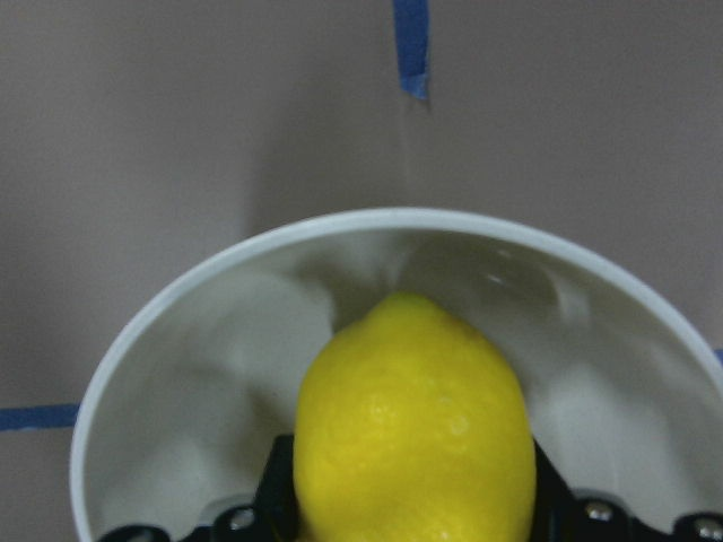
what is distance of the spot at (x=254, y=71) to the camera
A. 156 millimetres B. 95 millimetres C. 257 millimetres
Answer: A
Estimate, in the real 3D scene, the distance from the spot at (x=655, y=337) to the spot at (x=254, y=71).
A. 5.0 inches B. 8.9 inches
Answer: A
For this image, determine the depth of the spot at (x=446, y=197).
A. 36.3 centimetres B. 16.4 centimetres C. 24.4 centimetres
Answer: B
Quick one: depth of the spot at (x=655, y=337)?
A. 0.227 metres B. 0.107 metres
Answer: B
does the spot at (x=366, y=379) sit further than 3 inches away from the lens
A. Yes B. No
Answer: A
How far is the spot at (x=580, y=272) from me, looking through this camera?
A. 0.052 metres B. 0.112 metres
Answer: B
